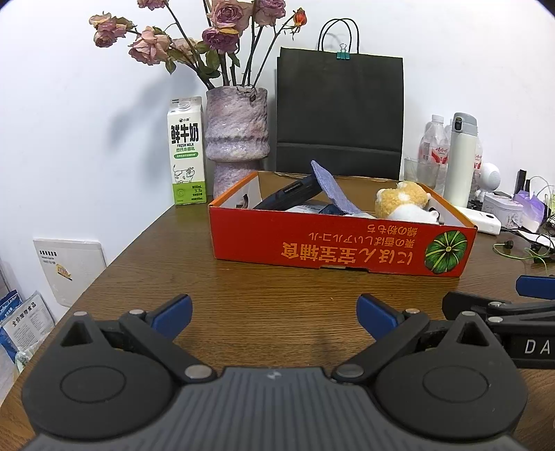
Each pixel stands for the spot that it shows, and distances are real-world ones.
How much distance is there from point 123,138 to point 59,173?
312 millimetres

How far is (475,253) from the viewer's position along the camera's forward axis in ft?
1.085

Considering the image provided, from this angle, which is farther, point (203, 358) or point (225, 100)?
point (225, 100)

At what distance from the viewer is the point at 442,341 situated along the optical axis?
0.212 feet

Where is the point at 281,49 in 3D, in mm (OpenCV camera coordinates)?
(12, -356, 412)

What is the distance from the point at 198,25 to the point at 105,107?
336mm

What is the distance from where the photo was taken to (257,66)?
510mm

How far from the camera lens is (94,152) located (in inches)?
23.52

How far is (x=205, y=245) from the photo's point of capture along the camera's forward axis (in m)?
0.363

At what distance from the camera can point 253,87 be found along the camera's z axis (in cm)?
43.0

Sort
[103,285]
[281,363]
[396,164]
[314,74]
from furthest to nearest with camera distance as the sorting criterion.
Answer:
[396,164]
[314,74]
[103,285]
[281,363]

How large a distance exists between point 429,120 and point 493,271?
44.2 cm

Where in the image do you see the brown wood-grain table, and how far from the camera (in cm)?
(284, 295), 26.0 cm

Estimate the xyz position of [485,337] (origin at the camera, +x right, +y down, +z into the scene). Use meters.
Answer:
(0.074, 0.037, 0.063)

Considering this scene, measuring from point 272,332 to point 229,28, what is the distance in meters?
0.428

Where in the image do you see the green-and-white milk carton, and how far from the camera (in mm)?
(185, 152), 498 mm

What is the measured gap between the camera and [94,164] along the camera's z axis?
0.612m

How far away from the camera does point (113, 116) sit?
22.01 inches

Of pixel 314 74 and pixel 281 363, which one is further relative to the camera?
pixel 314 74
